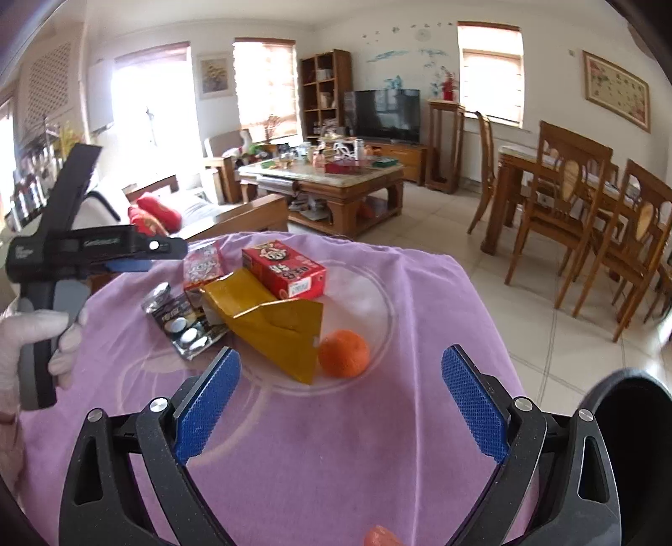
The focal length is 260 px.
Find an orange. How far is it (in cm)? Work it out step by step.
Location: (343, 353)
Opposite edges: (317, 354), (370, 354)
Span in the image = 370 - 317 = 53 px
Physical span: about 3.8 cm
Distance = focal length * physical span / span in the image = 260 * 3.8 / 53 = 18.6 cm
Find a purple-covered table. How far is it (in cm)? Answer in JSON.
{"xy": [336, 462], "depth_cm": 13.2}
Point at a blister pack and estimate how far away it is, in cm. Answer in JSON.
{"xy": [185, 323], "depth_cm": 23.4}
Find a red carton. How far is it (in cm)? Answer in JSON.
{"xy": [285, 268], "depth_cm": 24.3}
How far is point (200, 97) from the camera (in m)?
2.409
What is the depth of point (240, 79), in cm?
267.9
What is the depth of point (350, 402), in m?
0.166
